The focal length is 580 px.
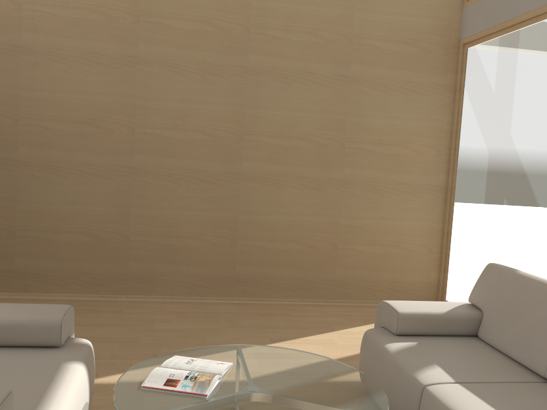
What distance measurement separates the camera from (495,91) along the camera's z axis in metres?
5.10

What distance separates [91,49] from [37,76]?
0.52 meters

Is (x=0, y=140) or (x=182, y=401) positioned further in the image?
(x=0, y=140)

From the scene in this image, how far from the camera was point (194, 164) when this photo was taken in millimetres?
5421

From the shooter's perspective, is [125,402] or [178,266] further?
[178,266]

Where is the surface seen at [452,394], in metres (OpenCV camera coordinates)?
(0.78, 0.82, 2.51)

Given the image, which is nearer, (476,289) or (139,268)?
(476,289)

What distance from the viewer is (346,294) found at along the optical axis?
577cm

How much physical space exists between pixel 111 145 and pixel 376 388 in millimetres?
3557

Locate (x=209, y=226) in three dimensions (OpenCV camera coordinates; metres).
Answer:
(-0.61, 0.20, 5.49)

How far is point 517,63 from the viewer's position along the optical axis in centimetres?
478

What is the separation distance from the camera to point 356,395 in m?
2.55

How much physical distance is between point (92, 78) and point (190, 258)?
1867mm

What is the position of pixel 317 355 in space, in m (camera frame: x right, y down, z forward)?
(0.23, 0.80, 3.06)

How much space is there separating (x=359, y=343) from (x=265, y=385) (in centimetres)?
209

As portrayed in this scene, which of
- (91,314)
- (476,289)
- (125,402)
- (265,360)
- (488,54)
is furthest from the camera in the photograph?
(488,54)

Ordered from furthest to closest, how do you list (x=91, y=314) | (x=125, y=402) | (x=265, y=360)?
1. (x=91, y=314)
2. (x=265, y=360)
3. (x=125, y=402)

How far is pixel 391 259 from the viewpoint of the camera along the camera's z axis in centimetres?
582

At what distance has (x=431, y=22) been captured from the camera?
568 centimetres

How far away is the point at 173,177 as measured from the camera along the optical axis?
540 centimetres

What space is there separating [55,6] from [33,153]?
51.7 inches

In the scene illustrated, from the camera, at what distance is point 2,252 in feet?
17.1

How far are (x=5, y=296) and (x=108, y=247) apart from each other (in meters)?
0.99
